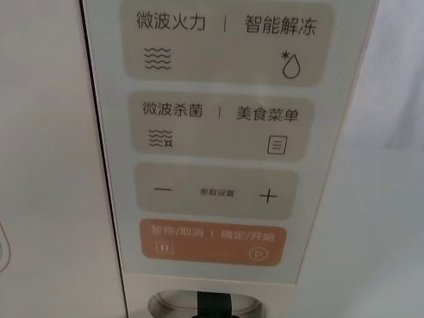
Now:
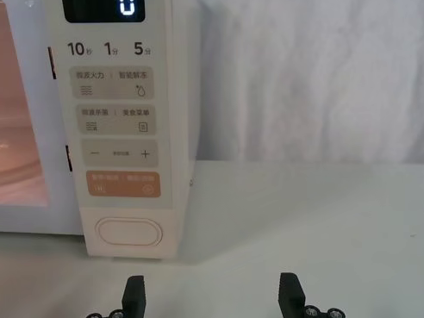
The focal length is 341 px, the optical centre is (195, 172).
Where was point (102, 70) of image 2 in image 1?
[203, 9]
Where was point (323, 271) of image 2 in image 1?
out of view
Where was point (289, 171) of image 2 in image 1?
[383, 167]
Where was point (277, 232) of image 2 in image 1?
[405, 277]
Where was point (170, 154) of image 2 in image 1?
[319, 198]
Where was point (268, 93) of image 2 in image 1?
hidden
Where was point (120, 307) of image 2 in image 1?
out of view
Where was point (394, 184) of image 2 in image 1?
out of view
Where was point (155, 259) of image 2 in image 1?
out of view
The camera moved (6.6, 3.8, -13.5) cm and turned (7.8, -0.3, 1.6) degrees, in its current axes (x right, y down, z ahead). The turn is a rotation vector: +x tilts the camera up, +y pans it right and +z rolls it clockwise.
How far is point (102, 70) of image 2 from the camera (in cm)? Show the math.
In image 1: (203, 9)
Lens distortion: small
With the camera's turn undone = (203, 9) rotated by (-7.8, 0.3, -1.6) degrees = (201, 63)
Disparity in x = 201 - 102 = 99 px
Pixels from centre = 201 - 195 = 6 px
Depth = (focal length * move right - pixels from centre * move ahead) / disparity = (341 * 6.6 - 6 * (-13.5)) / 99 = (2250.6 - (-81)) / 99 = 2331.6 / 99 = 23.6 cm
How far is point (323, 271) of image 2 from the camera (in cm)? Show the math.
In image 1: out of view, so can't triangulate
Depth ≈ 30.9 cm
